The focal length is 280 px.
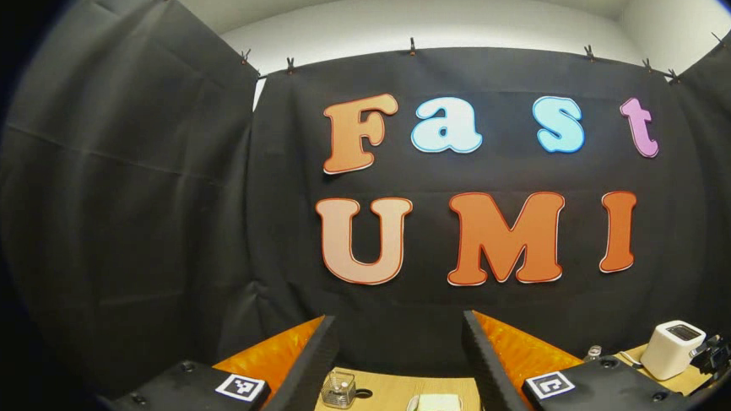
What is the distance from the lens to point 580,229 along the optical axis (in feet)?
1.909

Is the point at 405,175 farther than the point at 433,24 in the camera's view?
No

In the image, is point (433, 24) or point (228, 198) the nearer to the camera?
point (228, 198)

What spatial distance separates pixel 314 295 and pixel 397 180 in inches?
19.86

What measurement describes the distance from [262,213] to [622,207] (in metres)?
1.199

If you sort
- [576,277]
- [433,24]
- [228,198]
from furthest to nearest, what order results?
1. [433,24]
2. [228,198]
3. [576,277]

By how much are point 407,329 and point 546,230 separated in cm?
52.1

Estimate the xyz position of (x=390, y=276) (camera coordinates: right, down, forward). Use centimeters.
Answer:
(6.9, 23.6, 76.2)

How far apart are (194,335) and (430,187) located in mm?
860

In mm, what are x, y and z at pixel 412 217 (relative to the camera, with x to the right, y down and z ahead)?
(132, 39, 754)

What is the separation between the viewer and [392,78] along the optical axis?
0.834m

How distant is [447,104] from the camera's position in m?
0.755

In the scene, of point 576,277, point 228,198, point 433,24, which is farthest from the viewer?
point 433,24

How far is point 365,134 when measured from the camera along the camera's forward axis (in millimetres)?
834

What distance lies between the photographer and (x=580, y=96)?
60.5 cm

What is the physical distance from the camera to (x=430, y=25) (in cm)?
141.1

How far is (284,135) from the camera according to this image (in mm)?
935

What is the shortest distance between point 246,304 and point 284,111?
0.819 meters

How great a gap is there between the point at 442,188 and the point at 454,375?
681 millimetres

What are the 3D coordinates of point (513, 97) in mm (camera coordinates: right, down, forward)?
(454, -382, 685)

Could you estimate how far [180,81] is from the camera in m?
0.591

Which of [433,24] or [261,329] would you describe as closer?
[261,329]

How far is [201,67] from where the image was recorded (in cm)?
66.7
